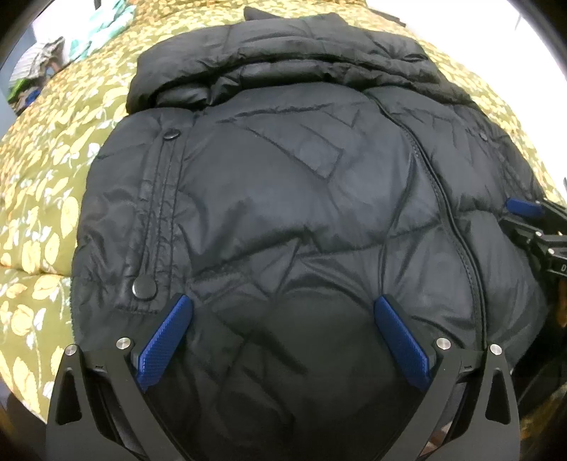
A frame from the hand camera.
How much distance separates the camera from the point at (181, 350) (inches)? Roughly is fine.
About 3 in
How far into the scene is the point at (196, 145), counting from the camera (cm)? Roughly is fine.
About 13 cm
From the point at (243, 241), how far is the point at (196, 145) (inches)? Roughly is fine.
About 3 in
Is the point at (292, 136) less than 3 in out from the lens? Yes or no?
No
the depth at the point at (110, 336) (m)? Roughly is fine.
About 0.07 m
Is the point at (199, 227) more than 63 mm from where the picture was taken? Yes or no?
Yes
